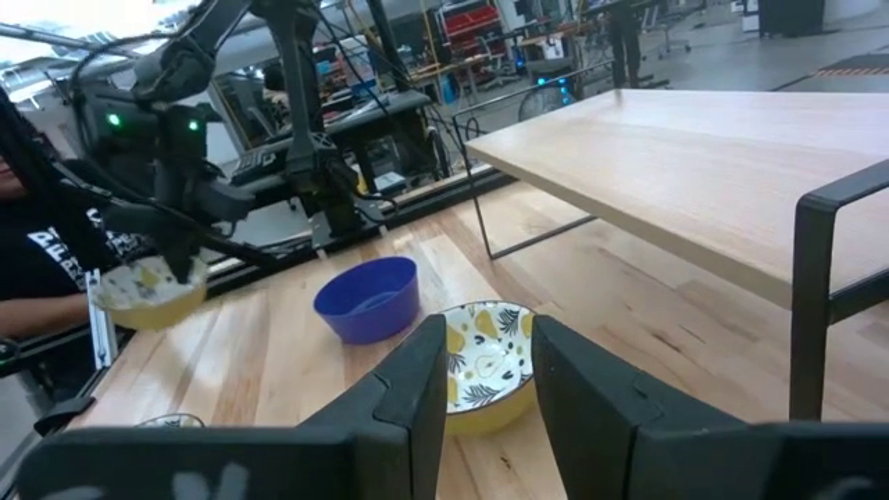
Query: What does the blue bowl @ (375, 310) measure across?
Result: It measures about 0.099 meters.
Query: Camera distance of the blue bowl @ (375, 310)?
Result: Close to 0.446 meters.
